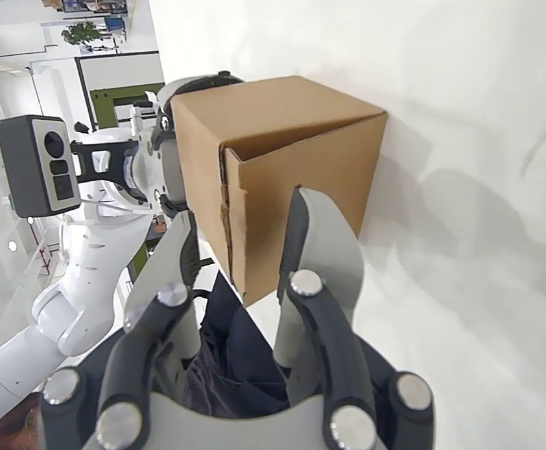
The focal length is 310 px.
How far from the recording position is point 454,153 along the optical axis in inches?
4.32

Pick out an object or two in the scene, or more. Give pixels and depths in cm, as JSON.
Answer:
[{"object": "carton", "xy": [270, 143], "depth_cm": 12.2}]

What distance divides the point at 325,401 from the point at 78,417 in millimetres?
51

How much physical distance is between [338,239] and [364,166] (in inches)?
2.47

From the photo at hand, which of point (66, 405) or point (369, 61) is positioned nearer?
point (66, 405)

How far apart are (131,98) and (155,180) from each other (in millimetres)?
735

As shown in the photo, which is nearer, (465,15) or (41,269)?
(465,15)

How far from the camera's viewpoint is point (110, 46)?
412.4 centimetres

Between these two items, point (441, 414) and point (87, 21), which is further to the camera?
point (87, 21)

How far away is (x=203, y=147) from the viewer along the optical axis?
5.33 inches

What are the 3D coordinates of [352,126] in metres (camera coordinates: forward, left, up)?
(0.127, -0.033, 0.041)

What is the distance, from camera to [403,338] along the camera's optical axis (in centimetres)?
16.7

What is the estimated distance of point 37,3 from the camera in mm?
3372

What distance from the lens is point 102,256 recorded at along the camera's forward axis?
0.39 meters

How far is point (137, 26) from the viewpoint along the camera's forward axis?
11.103ft

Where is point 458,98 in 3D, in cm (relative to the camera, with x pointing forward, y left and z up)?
(10.2, -6.3, 4.3)

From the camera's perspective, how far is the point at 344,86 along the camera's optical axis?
15.2 centimetres

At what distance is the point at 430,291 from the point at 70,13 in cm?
507.5
